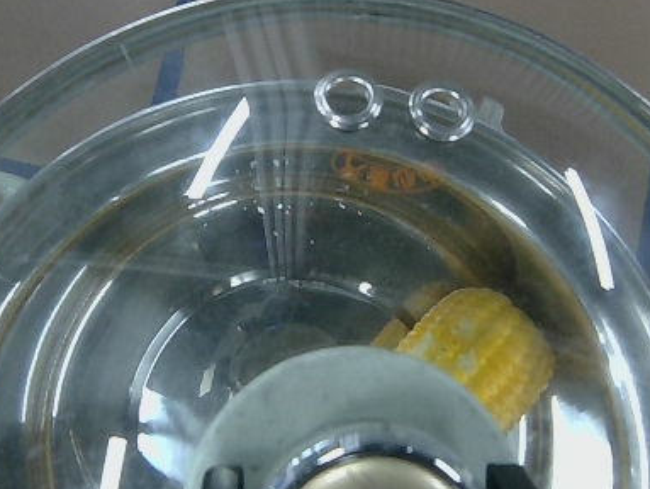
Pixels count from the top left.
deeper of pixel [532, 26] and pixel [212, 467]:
pixel [532, 26]
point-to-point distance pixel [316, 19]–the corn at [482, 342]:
11.0cm
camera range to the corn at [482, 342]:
24.1cm
